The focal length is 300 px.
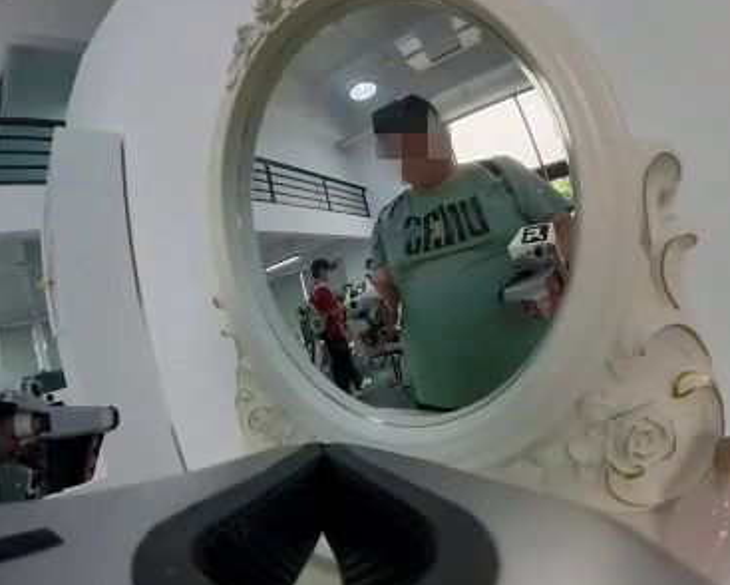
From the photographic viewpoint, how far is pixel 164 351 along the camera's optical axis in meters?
0.773

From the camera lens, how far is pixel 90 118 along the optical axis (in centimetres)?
122.8

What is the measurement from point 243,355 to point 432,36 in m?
0.528

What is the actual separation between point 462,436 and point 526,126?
0.314 meters

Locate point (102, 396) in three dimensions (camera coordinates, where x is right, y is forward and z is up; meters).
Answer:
(-0.781, 0.669, -0.318)

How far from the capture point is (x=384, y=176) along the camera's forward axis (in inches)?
14.52

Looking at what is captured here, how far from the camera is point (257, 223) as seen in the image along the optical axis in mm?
490

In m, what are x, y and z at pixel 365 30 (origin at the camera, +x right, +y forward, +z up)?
(0.011, 0.340, 0.358)

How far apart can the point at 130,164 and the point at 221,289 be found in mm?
792

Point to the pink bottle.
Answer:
[717,516]

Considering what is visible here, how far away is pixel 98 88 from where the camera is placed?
3.646 ft

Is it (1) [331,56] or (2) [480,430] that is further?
(1) [331,56]

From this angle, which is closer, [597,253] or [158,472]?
[597,253]

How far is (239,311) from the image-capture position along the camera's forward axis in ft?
1.493

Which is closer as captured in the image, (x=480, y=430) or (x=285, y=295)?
(x=480, y=430)

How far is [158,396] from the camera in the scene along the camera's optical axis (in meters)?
0.820

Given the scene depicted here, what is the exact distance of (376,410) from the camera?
0.396 m

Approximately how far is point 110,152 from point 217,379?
0.947 m
